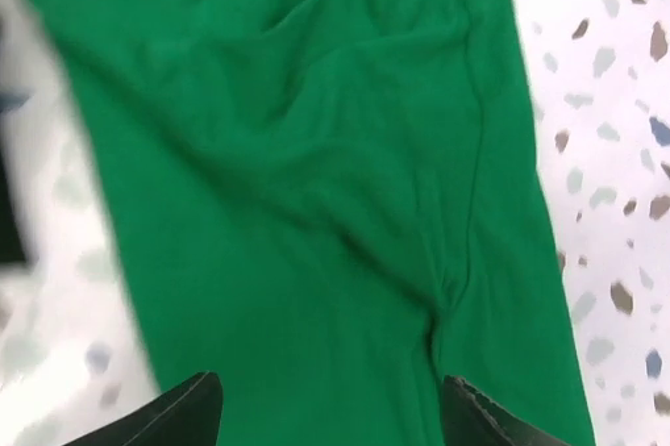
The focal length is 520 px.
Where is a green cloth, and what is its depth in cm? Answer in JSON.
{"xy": [313, 145], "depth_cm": 23.9}
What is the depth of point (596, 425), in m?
0.294
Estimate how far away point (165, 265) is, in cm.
22.8
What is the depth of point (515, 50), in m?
0.265
